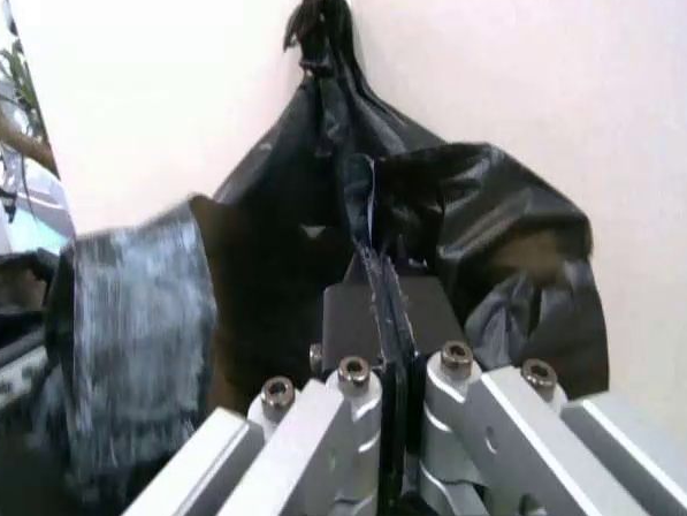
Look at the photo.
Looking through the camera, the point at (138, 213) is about 58.8 cm away.
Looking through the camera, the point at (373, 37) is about 38.6 cm away.
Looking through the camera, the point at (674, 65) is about 30.3 cm away.
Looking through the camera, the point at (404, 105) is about 39.1 cm away.
